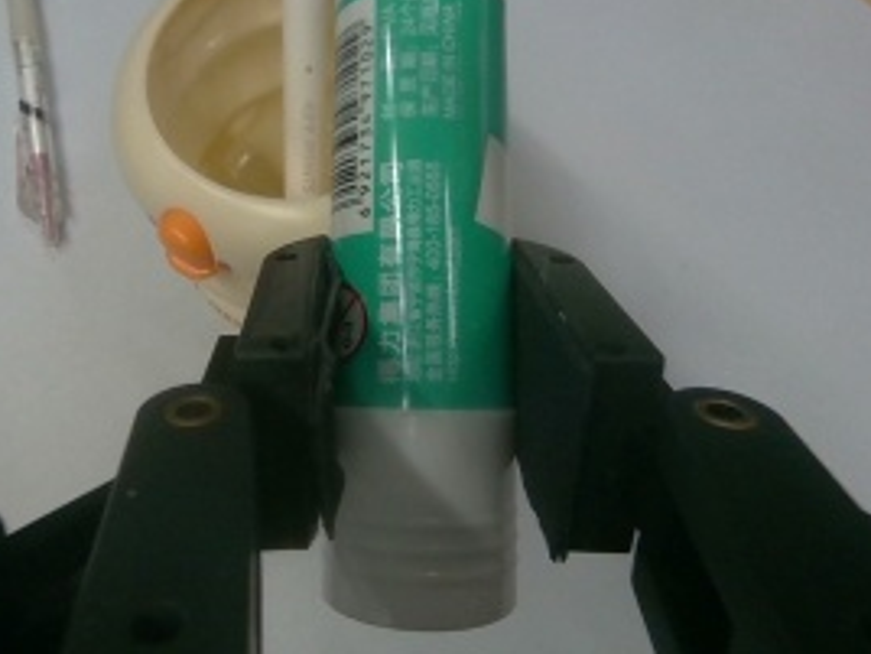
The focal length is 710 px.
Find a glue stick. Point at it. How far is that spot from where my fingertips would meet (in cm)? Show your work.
Where the fingertips would meet: at (402, 317), depth ~ 11.2 cm
Glue stick: at (420, 548), depth ~ 8.8 cm
Ahead = object depth - fingertip depth = 8.8 - 11.2 = -2.4 cm
Right of the fingertips ~ 0.0 cm
Down from the fingertips ~ 2.7 cm
Distance = sqrt(ahead**2 + right**2 + down**2) = sqrt((-2.4)**2 + 0.0**2 + 2.7**2) = 3.6 cm
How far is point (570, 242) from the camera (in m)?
0.263
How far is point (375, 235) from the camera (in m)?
0.094
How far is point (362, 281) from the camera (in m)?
0.095
